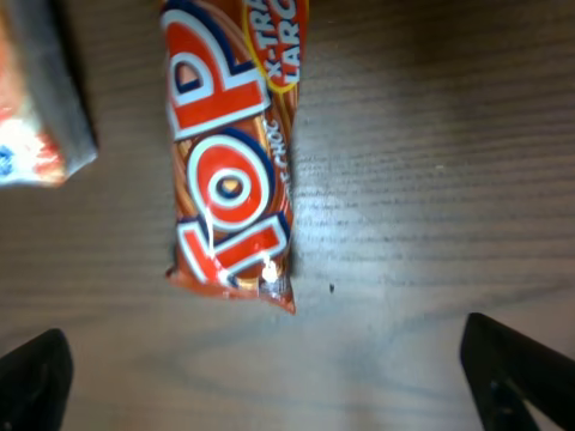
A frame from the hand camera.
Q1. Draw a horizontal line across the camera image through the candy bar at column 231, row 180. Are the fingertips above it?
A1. No.

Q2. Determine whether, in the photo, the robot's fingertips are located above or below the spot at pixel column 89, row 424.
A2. In the photo, the robot's fingertips are above the spot at pixel column 89, row 424.

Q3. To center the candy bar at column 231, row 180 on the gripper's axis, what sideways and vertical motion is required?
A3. Adjust 0.008 m left and 0.033 m up.

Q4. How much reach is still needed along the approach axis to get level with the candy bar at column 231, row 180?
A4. 0.037 m along the approach axis.

